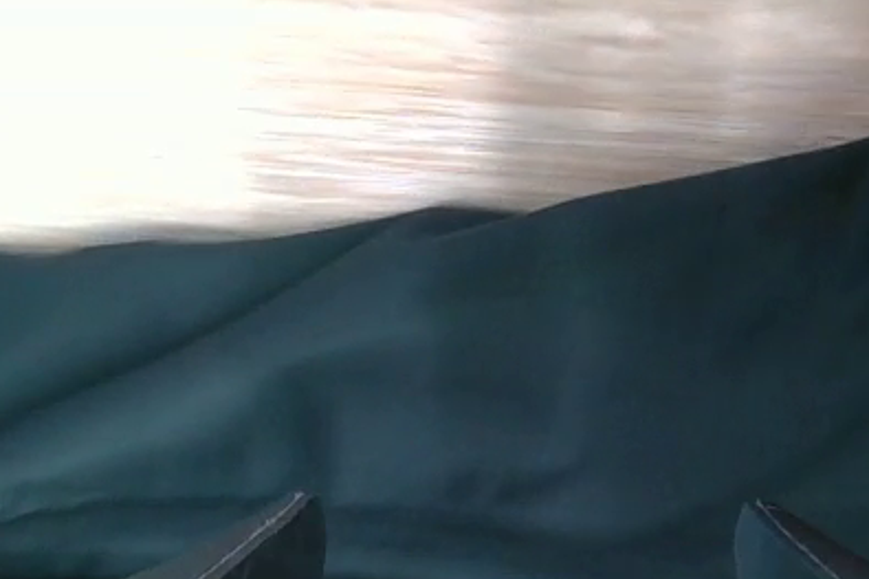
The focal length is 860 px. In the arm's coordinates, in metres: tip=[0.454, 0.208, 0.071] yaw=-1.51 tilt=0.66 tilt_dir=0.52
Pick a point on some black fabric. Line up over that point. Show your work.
Black fabric: pixel (533, 408)
Where the gripper would land: (605, 426)
Offset right in the image ≈ -0.018 m
Offset up in the image ≈ 0.003 m
Image right, in the arm's axes = (cos(yaw), sin(yaw)) = (cos(-1.51), sin(-1.51)) = (0.061, -0.998)
Image up, in the arm's axes = (-sin(yaw), cos(yaw)) = (0.998, 0.061)
Move = offset right · image right + offset up · image up = -0.018 · (0.061, -0.998) + 0.003 · (0.998, 0.061) = (0.002, 0.018) m
Target = tip + move = (0.454, 0.208) + (0.002, 0.018) = (0.456, 0.226) m
Distance to move = √(0.002² + 0.018²) = 0.018 m
Lined up before the move (within 0.02 m)? 0.018 < 0.02, so yes
